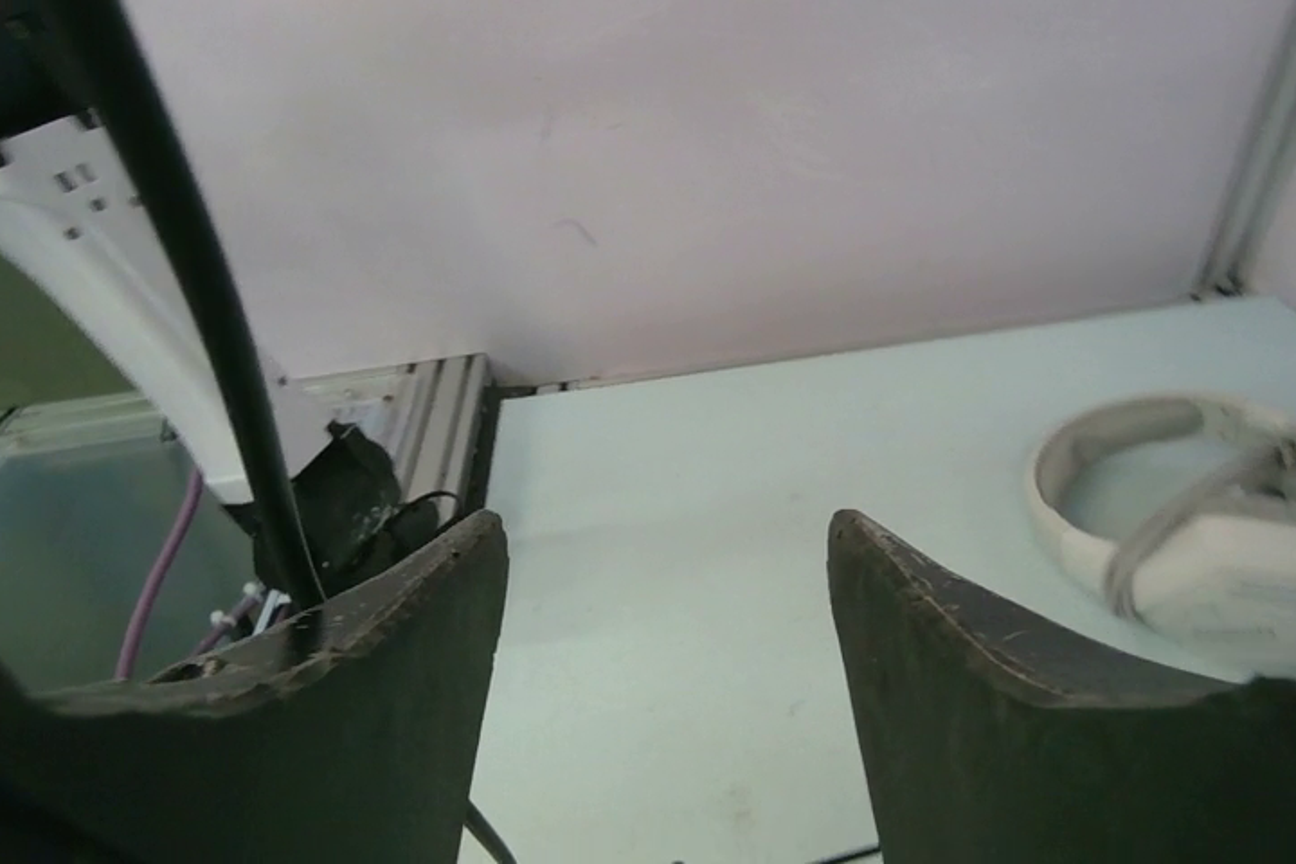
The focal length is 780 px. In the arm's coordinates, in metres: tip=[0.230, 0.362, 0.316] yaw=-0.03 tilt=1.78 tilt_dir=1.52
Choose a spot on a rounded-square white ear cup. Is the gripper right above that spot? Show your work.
Rounded-square white ear cup: pixel (1273, 594)
Spot straight below the gripper: below the image
Gap right in the image ~ 0.279 m
Gap up in the image ~ 0.141 m
Image right, in the arm's axes = (cos(yaw), sin(yaw)) = (cos(-0.03), sin(-0.03)) = (1.000, -0.030)
Image up, in the arm's axes = (-sin(yaw), cos(yaw)) = (0.030, 1.000)
Move = gap right * image right + gap up * image up = 0.279 * (1.000, -0.030) + 0.141 * (0.030, 1.000) = (0.283, 0.133) m
Target = tip + move = (0.230, 0.362) + (0.283, 0.133) = (0.513, 0.495) m
Length of the move = sqrt(0.283**2 + 0.133**2) = 0.313 m
Lined up (within 0.02 m)? 0.313 >= 0.02, so no
